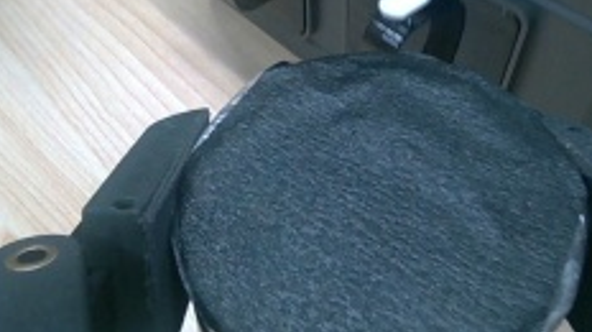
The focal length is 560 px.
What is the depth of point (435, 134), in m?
0.08
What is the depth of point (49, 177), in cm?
29.3
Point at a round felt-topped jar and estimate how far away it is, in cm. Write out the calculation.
Pixel: (378, 233)
Edge pixels: (177, 234), (583, 234)
Size in the image = 583 - 177 = 406 px
Real size ≈ 5.1 cm
Depth = focal length · real size / size in the image = 560 · 5.1 / 406 = 7.0 cm
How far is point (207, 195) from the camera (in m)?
0.07
